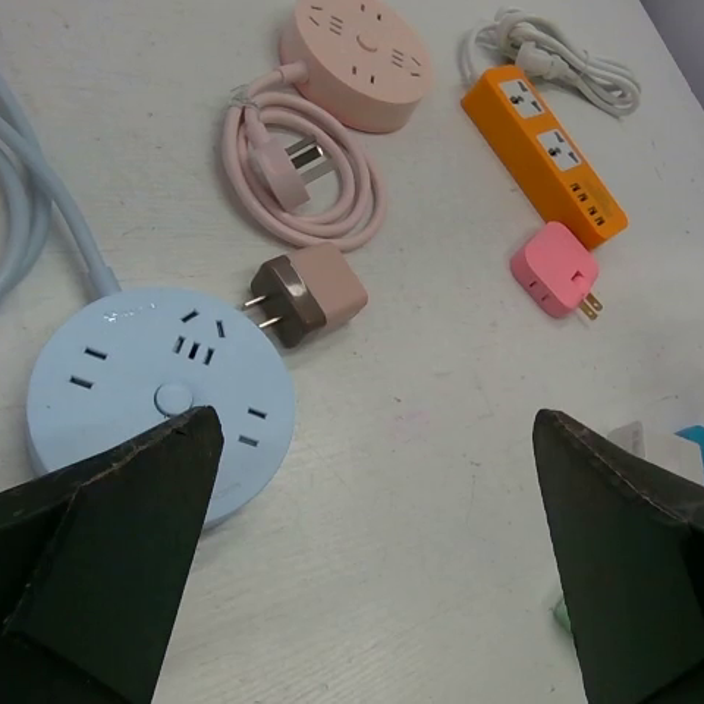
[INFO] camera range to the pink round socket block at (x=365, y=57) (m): 0.372
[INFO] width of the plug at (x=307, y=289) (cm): 4.9
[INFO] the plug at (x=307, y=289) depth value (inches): 11.1
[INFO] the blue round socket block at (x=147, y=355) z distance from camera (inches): 9.0
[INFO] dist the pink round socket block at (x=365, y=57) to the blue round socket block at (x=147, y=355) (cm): 25.4
